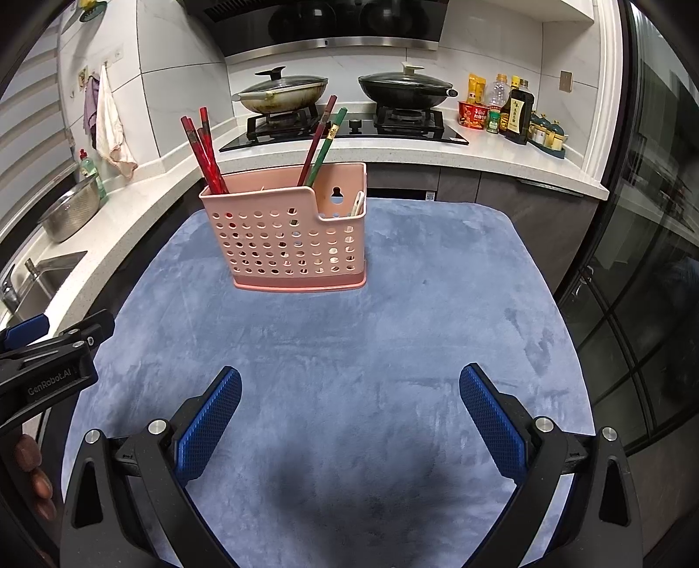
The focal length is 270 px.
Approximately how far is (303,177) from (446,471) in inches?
13.46

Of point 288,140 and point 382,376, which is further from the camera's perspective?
point 288,140

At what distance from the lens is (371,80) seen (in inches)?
25.84

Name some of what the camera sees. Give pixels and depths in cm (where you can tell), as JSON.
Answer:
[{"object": "white utensil", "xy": [358, 203], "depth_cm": 29.7}, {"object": "blue cloth", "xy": [350, 341], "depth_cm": 30.0}, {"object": "green chopstick", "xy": [325, 148], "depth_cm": 26.1}, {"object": "glass door", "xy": [646, 263]}, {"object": "pink perforated utensil holder", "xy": [291, 240], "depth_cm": 29.4}]

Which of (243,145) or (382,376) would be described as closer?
(382,376)

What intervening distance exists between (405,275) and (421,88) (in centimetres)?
62.7

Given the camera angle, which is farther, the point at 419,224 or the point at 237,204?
the point at 419,224

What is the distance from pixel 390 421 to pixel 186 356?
252 millimetres

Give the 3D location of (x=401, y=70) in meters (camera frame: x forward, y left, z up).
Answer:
(0.841, -0.212, 0.946)

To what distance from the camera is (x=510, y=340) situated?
0.939 feet

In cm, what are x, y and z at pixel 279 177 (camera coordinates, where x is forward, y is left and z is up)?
(29.8, 8.7, 14.1)

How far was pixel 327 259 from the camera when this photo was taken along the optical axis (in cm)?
31.8

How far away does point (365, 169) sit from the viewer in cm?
27.9

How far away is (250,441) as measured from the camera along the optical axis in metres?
0.22

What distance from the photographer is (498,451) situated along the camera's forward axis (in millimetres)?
66

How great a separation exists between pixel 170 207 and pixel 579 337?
1781 millimetres

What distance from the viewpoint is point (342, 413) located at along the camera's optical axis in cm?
24.4

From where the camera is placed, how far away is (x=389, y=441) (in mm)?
223
